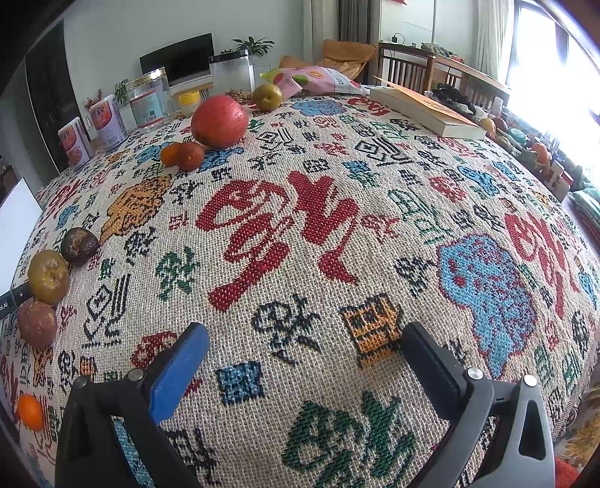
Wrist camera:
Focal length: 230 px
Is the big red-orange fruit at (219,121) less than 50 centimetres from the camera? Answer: yep
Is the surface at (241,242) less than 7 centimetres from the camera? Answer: nope
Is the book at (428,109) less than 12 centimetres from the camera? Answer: nope
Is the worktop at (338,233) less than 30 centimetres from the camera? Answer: yep
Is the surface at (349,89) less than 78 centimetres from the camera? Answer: yep
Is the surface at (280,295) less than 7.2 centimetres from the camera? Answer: nope
